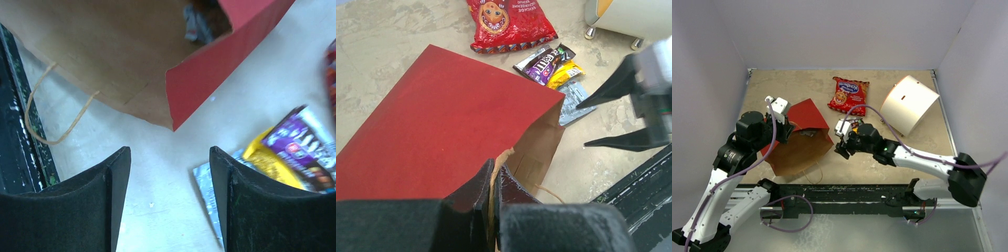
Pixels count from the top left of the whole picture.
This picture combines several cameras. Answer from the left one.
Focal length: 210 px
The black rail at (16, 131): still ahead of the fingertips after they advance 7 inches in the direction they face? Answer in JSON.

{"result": false}

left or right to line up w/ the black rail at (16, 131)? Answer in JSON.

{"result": "left"}

